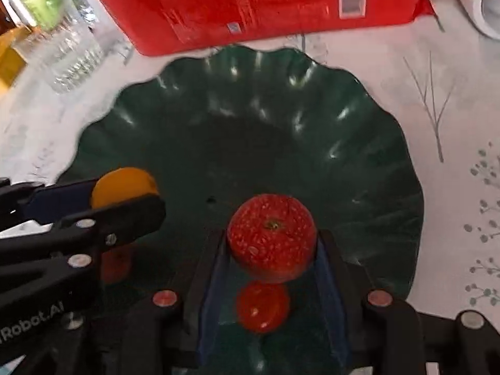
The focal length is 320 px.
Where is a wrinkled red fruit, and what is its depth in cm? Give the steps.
Position in the image: (270, 233)
Edges: (242, 205), (306, 269)
Apparent span = √((306 − 242)² + (269 − 205)²) = 91 px
True span ≈ 3.3 cm
Depth = focal length × true span ÷ apparent span = 320 × 3.3 ÷ 91 = 11.6 cm
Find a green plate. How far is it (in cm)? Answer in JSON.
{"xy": [239, 123], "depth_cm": 21.5}
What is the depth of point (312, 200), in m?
0.178
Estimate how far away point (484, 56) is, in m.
0.219
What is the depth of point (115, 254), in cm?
16.0
